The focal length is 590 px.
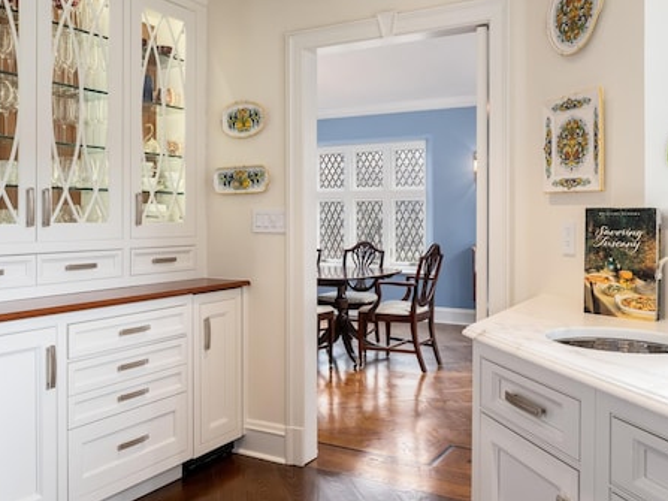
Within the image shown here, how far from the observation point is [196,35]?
3.12 meters

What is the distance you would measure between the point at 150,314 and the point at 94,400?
16.2 inches

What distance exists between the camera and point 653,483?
3.47 ft

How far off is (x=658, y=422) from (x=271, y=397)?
2292 mm

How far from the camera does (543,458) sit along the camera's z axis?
1384 millimetres

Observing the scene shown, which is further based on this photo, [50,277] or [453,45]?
[453,45]

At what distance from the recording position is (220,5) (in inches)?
124

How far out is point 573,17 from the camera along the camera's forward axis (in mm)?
2130

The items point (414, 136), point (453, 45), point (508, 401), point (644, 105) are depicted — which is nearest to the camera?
point (508, 401)

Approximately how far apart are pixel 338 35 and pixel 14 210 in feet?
5.44

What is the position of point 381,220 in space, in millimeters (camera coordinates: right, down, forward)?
(591, -378, 7310)

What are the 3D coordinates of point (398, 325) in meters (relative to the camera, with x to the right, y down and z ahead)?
(0.74, 0.85, 6.82)

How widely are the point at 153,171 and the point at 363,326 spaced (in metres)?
2.41

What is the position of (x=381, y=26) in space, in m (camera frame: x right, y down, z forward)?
(0.22, -1.05, 2.70)

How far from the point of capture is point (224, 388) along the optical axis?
299 cm

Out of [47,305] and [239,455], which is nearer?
[47,305]

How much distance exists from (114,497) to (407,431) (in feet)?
5.34

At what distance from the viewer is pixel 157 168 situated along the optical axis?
9.70 ft

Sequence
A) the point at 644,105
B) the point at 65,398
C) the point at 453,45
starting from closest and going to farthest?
the point at 644,105 < the point at 65,398 < the point at 453,45

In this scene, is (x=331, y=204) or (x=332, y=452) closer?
(x=332, y=452)

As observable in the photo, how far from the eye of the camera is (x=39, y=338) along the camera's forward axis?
6.95 ft

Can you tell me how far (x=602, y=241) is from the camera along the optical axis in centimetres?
194

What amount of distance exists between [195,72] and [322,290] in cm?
438
